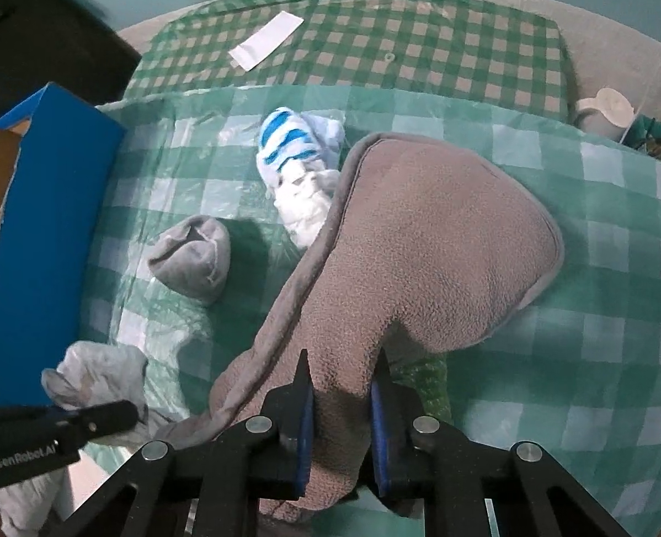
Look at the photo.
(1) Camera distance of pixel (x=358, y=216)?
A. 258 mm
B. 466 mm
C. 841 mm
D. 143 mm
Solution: D
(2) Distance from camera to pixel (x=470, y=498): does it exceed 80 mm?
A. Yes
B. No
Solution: B
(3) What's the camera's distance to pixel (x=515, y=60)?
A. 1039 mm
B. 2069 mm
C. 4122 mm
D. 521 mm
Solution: D
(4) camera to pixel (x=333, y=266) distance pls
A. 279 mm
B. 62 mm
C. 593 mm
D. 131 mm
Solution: D
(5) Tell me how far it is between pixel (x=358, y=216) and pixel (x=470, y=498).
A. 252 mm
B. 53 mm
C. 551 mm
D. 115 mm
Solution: D
